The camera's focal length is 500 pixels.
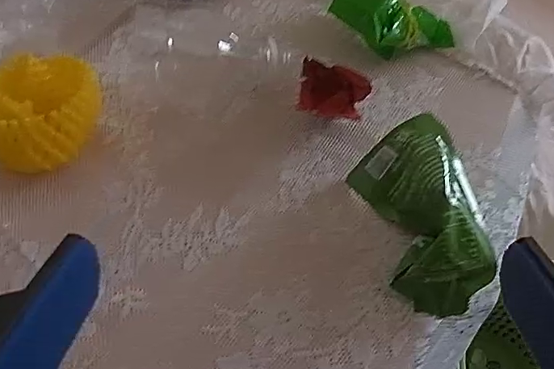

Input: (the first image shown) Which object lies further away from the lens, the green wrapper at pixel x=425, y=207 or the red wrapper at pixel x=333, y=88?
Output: red wrapper
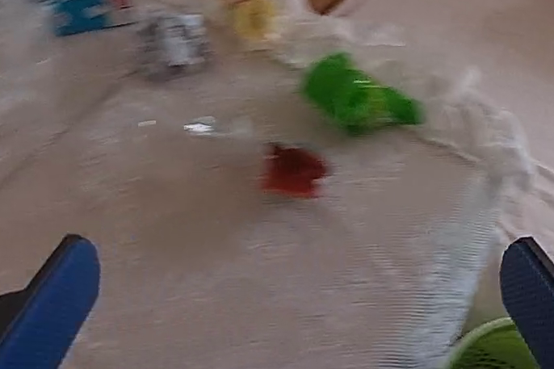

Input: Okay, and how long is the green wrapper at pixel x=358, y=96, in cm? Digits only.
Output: 8.4
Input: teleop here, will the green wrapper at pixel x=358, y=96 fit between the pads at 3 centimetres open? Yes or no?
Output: no
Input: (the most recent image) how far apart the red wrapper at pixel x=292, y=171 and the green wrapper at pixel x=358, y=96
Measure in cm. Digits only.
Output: 7.9
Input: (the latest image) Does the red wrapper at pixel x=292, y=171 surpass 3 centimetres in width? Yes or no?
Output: yes
